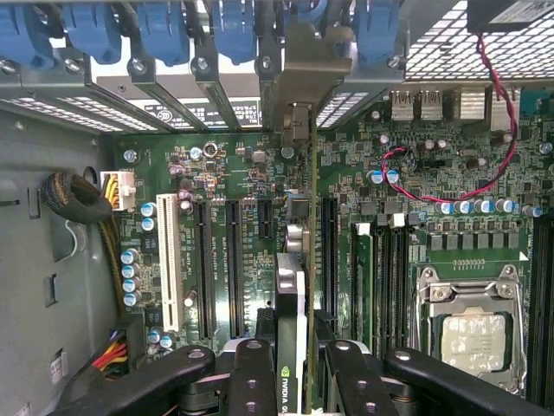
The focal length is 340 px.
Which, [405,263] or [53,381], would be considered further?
[405,263]

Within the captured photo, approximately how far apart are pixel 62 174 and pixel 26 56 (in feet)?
0.243

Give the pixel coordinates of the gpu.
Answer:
[293, 291]

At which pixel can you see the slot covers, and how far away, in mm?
(89,110), 143 mm

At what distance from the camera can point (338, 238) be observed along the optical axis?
0.731 ft

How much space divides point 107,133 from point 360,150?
0.158 meters

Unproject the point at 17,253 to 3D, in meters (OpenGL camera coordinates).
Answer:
(-0.109, -0.018, -0.142)

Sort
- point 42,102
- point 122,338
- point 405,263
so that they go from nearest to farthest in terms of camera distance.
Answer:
point 42,102 → point 122,338 → point 405,263

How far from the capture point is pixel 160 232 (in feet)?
0.686

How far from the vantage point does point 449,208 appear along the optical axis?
223 millimetres

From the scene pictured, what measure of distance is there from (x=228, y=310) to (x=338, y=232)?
8.9cm

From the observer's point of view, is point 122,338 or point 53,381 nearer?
point 53,381

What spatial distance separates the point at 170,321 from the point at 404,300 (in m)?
0.153

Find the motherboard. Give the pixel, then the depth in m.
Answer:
(215, 173), 0.218 m

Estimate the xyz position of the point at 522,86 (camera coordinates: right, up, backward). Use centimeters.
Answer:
(13.9, 7.1, -19.1)

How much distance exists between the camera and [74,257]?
18.2 cm

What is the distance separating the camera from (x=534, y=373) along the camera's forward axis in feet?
0.765

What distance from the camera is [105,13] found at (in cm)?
9.3

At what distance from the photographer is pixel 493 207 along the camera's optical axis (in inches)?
8.81

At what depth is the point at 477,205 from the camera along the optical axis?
222 mm
